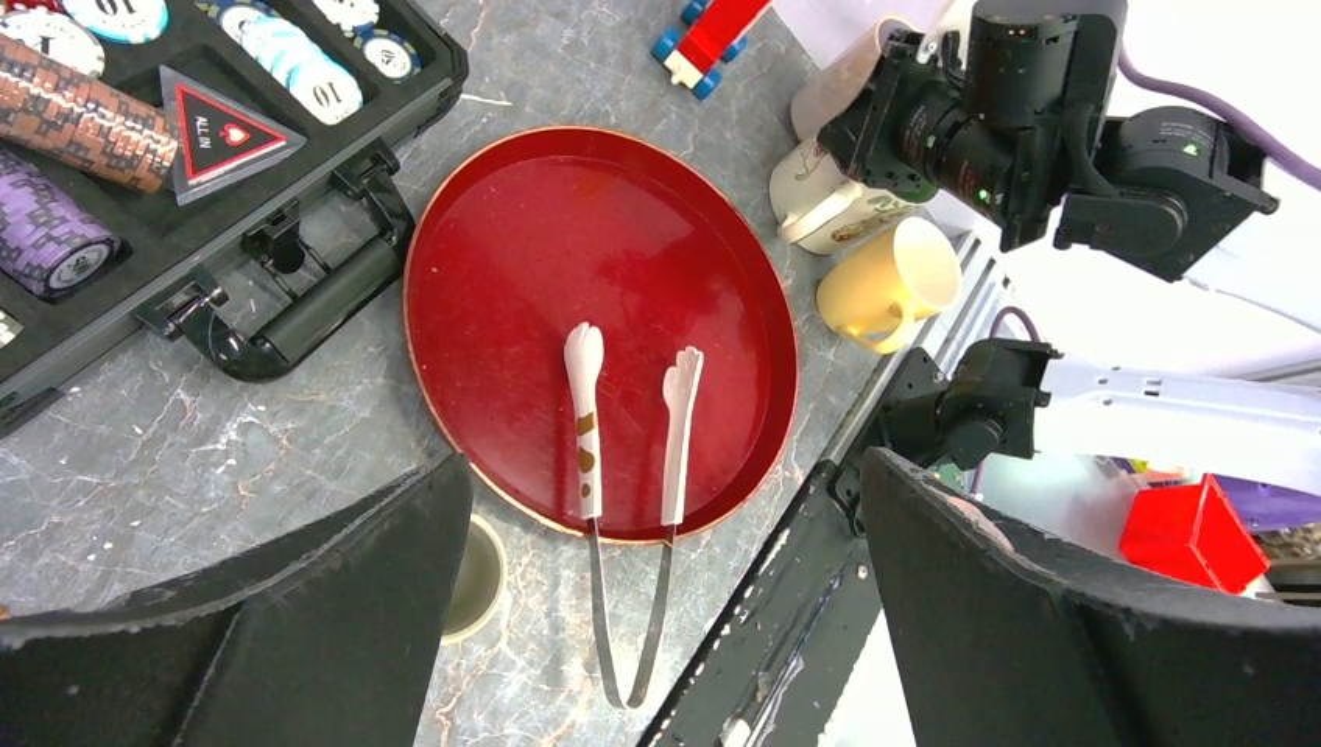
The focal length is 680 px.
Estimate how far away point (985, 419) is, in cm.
49.6
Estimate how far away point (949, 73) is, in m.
0.429
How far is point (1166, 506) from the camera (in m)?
0.767
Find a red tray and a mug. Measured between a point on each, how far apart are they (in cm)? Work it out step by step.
Red tray: pixel (580, 232), depth ≈ 49.4 cm
Mug: pixel (891, 287), depth ≈ 53.2 cm
Offset in the image plane ≈ 24.3 cm
Depth offset = 53.2 − 49.4 = 3.8 cm
Distance = √(offset in the image plane² + depth offset²) = √(24.3² + 3.8²) = 24.6 cm
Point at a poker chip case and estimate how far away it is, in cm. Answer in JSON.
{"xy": [153, 288], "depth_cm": 30.6}
